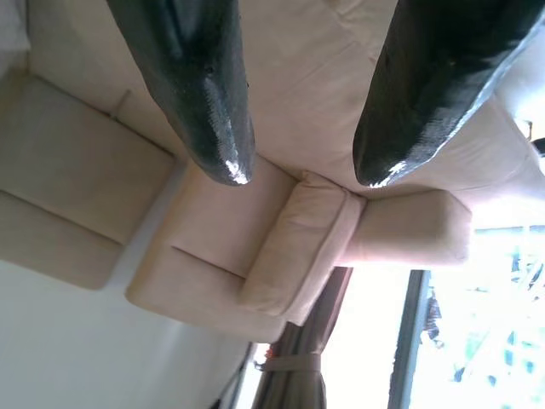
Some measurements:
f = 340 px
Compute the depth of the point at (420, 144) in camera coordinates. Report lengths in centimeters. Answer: 7.1 cm
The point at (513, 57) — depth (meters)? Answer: 0.059 m
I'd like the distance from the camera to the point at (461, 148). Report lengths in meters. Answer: 0.864 m
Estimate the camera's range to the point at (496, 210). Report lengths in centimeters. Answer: 102.4 cm
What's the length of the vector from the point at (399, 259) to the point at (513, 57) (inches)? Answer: 45.3 in
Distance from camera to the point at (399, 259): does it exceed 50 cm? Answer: yes
